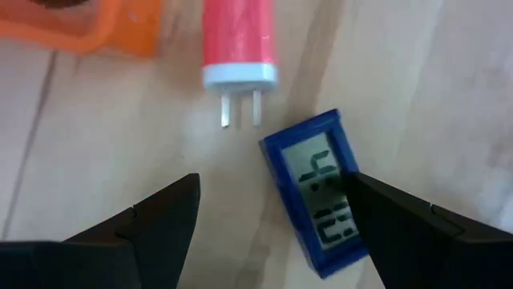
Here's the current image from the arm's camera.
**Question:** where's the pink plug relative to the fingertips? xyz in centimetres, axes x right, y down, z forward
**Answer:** (-1.7, -5.6, -0.5)

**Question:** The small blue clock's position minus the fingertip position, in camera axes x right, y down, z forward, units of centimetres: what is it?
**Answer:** (2.1, 0.2, 0.3)

